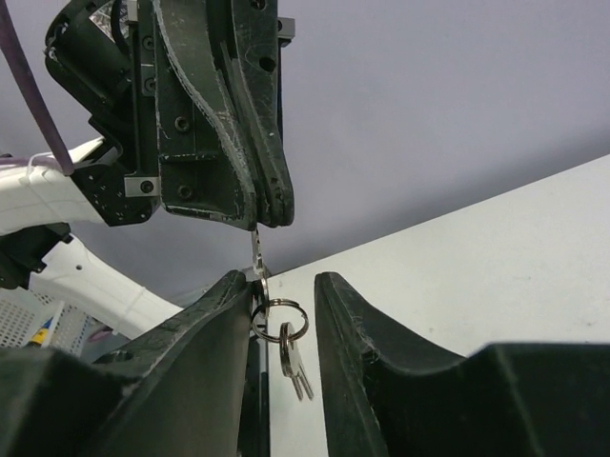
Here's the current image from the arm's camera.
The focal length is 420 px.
Between the spot at column 143, row 413 and the spot at column 224, row 161, the one more in the foreground is the spot at column 143, row 413.
